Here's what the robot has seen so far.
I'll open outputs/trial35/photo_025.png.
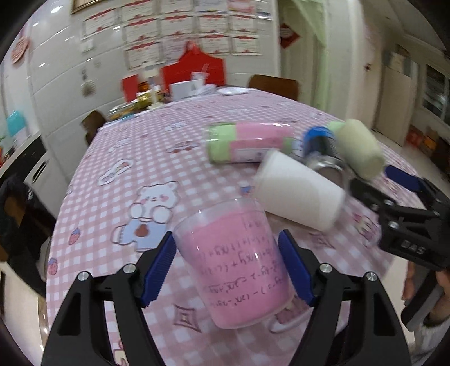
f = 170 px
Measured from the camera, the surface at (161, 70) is 89.2 cm away.
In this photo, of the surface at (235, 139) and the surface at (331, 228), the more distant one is the surface at (235, 139).
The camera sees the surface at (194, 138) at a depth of 38.3 cm.
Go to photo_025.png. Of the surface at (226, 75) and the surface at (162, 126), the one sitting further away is the surface at (226, 75).
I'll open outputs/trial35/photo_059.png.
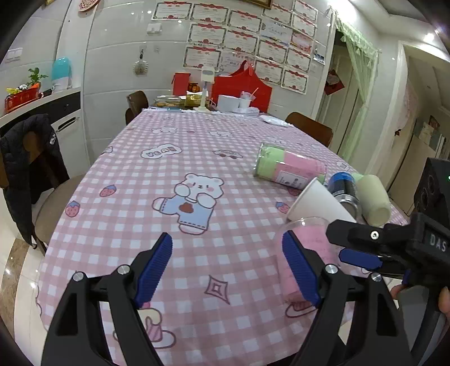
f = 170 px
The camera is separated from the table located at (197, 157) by 36.5 cm.
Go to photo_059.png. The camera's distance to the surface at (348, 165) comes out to 56.6 cm.
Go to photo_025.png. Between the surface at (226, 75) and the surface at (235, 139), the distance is 128.3 cm.
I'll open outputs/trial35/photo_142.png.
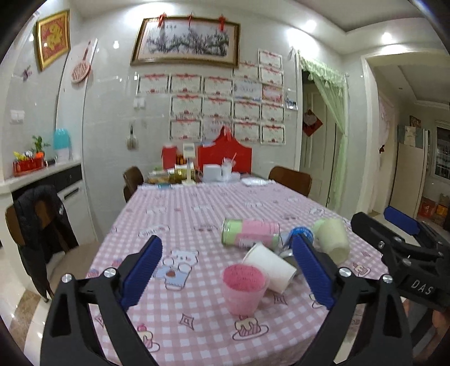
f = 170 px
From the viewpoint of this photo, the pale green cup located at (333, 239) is 32.1 cm away.
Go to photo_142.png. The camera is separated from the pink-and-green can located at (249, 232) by 38.4 cm.
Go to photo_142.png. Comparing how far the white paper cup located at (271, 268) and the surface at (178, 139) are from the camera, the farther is the surface at (178, 139).
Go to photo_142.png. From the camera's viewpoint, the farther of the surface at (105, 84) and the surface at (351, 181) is the surface at (351, 181).
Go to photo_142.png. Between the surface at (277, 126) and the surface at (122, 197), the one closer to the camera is the surface at (122, 197).
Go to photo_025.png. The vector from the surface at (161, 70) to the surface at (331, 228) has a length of 122.2 cm.
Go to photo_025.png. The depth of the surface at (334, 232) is 17.3 cm.
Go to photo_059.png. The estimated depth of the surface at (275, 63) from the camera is 112.4 cm.
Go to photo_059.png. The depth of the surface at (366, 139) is 165.4 cm.
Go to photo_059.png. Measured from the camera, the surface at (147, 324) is 10.0 cm away.
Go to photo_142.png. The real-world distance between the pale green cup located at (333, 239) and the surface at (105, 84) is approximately 178.4 cm.
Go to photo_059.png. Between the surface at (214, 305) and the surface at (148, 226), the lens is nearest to the surface at (214, 305).
